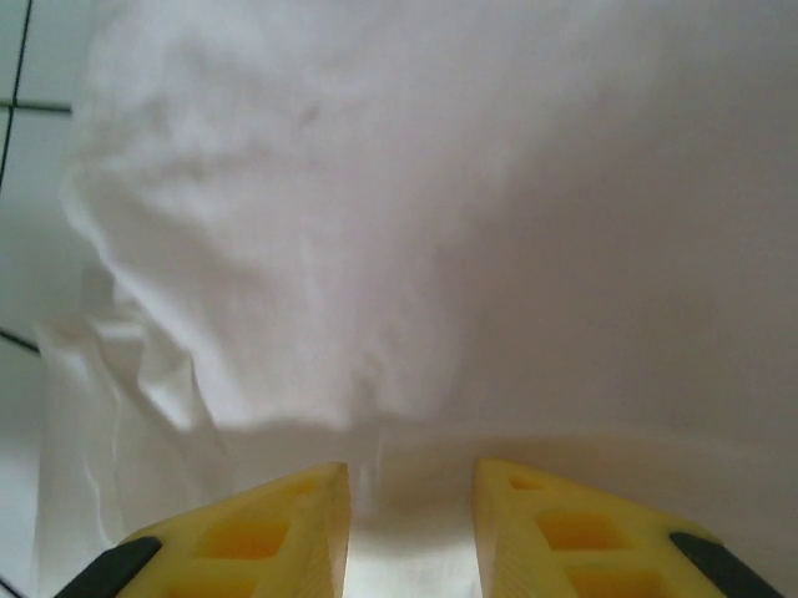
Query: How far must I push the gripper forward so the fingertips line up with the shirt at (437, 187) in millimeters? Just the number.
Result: 63
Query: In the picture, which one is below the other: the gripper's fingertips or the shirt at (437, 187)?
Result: the gripper's fingertips
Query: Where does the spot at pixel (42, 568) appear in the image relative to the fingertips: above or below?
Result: below
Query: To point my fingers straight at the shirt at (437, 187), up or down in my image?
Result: up
